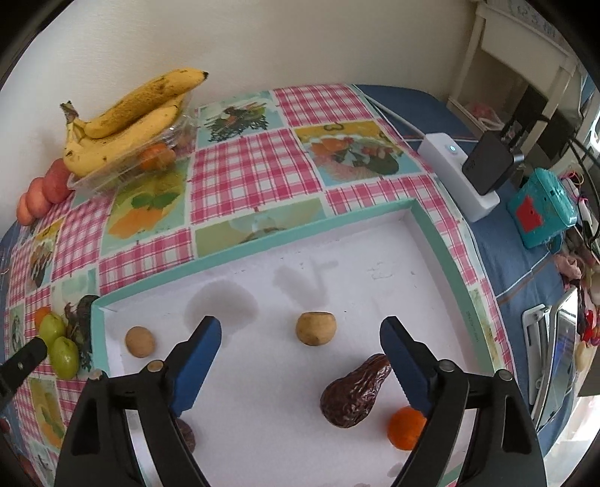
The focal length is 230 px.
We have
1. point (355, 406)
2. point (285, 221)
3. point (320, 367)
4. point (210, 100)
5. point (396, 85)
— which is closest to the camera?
point (355, 406)

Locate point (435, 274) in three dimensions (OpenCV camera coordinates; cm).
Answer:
(11.2, 1.4, 16.6)

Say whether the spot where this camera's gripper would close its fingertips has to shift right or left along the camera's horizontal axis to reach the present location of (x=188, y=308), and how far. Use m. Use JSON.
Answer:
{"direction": "left", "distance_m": 0.088}

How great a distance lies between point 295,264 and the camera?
17.6 centimetres

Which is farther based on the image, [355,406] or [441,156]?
[441,156]

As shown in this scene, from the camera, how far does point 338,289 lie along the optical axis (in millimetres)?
168

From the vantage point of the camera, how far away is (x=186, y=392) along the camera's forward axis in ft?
0.216

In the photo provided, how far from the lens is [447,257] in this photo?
150mm

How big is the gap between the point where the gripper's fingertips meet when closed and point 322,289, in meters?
0.045

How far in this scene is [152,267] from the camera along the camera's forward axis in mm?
176

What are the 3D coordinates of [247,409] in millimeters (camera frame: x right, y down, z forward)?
(-36, 108, 134)

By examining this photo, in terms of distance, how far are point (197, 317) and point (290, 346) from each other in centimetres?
7.4

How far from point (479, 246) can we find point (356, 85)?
1.073ft

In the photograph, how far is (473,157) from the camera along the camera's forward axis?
0.167m

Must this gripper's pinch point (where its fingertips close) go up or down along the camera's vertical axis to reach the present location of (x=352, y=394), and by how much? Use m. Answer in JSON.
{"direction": "down", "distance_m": 0.043}

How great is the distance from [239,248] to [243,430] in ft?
0.436

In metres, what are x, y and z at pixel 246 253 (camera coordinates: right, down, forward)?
(-0.037, -0.003, 0.160)

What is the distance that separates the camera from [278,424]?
130 millimetres

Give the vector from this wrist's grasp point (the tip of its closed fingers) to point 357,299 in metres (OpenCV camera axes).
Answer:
(0.043, -0.005, 0.036)

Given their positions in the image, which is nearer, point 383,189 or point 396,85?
point 383,189

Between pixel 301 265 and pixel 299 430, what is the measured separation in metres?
0.124

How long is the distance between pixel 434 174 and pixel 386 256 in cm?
12.3

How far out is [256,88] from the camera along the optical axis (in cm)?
29.4

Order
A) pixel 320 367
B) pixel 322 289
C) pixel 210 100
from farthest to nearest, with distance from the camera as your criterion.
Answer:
pixel 210 100, pixel 322 289, pixel 320 367

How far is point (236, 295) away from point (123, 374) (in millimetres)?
133

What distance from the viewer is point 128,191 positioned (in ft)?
0.717
